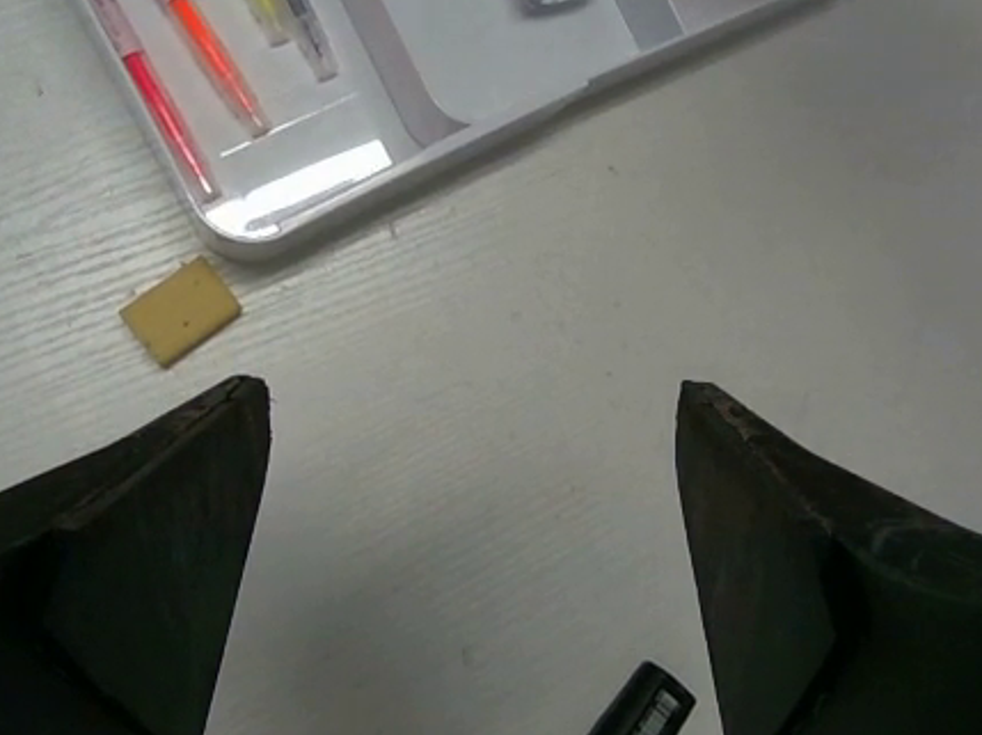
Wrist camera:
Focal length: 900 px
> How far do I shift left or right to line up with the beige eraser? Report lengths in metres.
left by 0.098 m
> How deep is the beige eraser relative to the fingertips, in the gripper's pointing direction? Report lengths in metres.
~0.097 m
